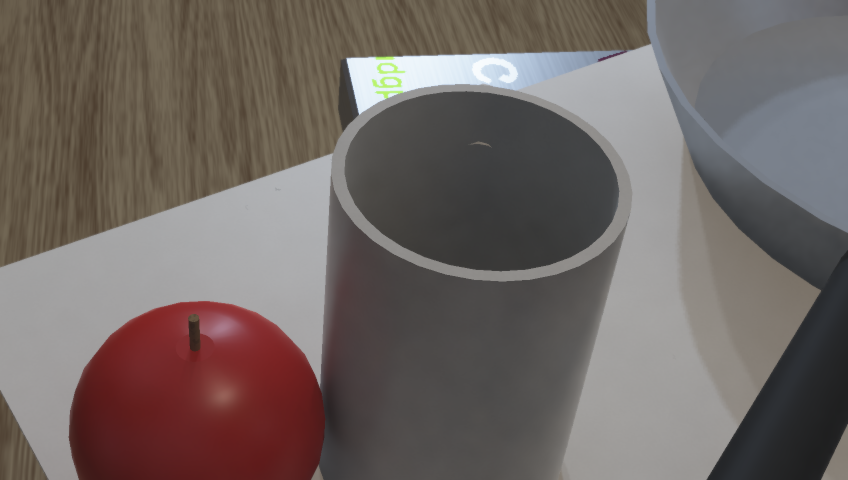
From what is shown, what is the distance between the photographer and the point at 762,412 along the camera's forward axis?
0.973ft

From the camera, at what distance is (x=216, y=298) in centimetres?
39.0

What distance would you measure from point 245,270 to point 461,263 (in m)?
0.08

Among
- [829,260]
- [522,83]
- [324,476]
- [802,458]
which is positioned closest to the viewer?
[802,458]

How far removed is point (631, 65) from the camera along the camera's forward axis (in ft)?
1.65

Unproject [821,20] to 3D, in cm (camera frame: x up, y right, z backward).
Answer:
(9.3, 16.8, -53.2)

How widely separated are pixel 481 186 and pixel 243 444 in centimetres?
9.2

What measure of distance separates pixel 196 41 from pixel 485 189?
1525mm

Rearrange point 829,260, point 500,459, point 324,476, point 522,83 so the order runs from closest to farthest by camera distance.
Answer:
1. point 500,459
2. point 324,476
3. point 829,260
4. point 522,83

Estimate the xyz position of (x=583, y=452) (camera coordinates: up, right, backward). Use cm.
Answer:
(-6.0, 4.5, -35.9)

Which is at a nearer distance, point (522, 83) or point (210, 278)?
point (210, 278)

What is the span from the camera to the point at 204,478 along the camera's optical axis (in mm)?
288

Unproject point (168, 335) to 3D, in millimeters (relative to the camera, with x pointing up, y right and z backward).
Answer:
(-23, -61, -300)

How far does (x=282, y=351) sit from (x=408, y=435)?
0.122 ft

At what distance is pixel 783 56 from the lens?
1.672 ft

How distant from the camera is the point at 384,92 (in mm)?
478

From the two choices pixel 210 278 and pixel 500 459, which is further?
pixel 210 278

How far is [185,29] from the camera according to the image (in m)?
1.81

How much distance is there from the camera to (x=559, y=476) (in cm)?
35.2

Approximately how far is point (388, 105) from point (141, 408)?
0.300 feet

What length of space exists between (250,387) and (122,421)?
0.03 meters

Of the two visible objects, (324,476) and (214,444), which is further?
(324,476)

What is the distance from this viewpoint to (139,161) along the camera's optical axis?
5.222ft
